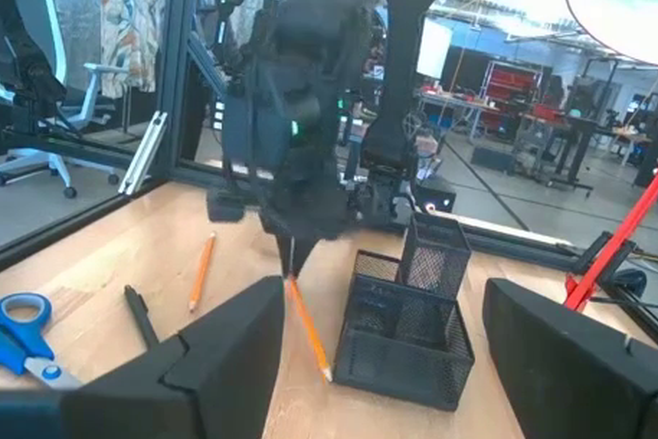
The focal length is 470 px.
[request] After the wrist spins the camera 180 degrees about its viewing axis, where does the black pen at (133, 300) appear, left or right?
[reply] Right
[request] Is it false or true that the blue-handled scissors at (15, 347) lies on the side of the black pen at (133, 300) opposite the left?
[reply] False
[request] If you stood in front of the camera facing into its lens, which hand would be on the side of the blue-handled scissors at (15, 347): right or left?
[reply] Right
